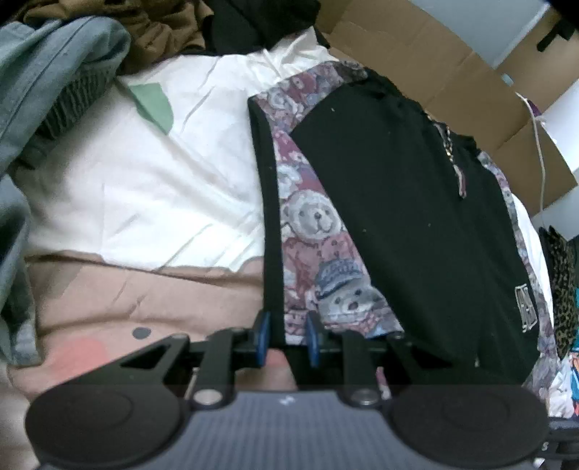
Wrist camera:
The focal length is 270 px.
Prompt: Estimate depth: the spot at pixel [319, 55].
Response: The depth is 34.4 centimeters.

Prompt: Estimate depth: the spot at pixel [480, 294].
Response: The depth is 22.9 centimeters.

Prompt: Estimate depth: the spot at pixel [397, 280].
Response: The depth is 19.1 centimeters.

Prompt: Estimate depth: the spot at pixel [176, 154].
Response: The depth is 18.0 centimeters.

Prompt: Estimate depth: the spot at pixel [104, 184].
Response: The depth is 15.2 centimeters.

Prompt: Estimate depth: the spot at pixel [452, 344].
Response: The depth is 18.7 centimeters.

